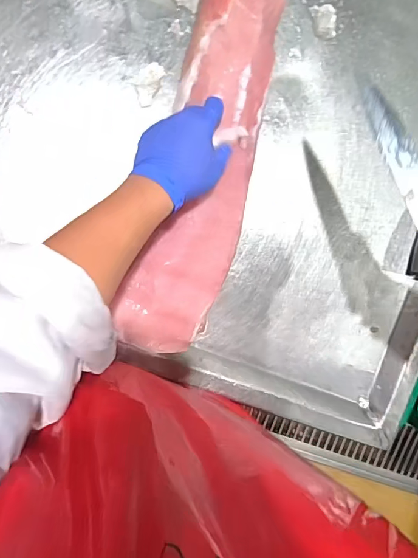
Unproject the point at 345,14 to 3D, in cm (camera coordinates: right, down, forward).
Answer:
(18.4, -36.0, 57.2)

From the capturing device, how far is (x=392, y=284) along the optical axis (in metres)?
0.599

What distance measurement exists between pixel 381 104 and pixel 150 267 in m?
0.296

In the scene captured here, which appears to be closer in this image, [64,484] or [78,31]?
[64,484]

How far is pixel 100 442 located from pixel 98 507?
2.22 inches

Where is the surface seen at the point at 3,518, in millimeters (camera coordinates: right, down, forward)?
(-112, 130, 201)

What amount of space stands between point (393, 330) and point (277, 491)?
406 millimetres

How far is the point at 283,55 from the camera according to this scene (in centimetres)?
56.2

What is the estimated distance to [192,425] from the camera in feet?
1.078

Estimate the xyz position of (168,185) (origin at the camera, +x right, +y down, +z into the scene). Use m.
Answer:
(-0.041, -0.091, 0.392)

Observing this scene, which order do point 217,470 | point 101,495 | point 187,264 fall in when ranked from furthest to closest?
point 187,264 > point 217,470 > point 101,495

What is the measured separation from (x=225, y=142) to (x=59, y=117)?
22.4cm

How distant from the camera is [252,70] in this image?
0.493m

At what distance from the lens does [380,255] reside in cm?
59.7

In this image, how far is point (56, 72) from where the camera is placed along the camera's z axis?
510mm

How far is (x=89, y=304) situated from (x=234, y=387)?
0.297m

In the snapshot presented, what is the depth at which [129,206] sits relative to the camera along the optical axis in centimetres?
36.9

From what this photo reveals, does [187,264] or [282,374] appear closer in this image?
[187,264]

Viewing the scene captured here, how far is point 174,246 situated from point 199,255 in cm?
3.4

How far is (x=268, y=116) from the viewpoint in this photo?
0.560 metres

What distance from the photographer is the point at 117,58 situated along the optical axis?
0.522 m

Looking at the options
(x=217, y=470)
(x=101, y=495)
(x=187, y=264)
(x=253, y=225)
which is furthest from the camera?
(x=253, y=225)

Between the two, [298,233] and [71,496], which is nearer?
[71,496]
